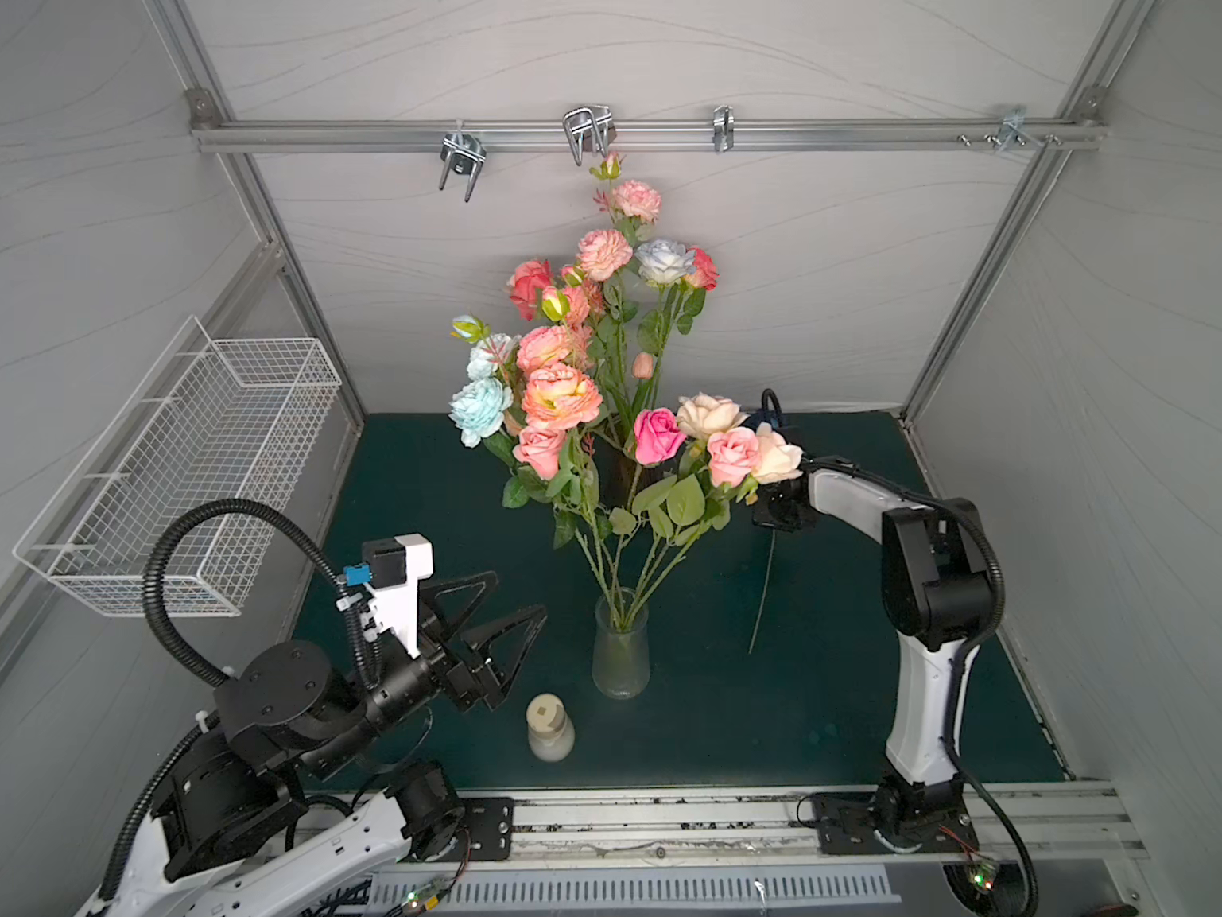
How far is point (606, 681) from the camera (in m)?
0.87
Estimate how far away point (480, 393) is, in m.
0.60
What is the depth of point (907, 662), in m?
0.62
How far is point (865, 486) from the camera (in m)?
0.69
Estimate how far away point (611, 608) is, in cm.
74.9
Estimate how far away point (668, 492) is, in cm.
64.4
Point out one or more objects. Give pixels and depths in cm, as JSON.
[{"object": "orange pink peony stem", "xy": [558, 398], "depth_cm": 55.9}, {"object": "large pink rose stem", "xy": [530, 278], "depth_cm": 83.2}, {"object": "magenta rose stem", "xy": [659, 435], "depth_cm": 58.3}, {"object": "small cream rose stem", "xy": [701, 414], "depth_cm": 65.0}, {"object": "pink carnation spray", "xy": [584, 298], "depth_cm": 80.2}, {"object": "medium pink rose stem", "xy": [545, 472], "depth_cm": 60.8}]
